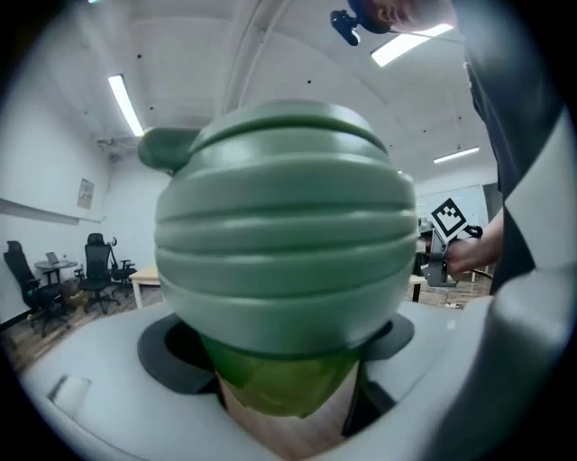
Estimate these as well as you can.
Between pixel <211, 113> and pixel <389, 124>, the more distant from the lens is pixel <389, 124>.
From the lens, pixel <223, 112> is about 1.90m away.
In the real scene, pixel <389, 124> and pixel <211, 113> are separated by 3.95m, point to point.
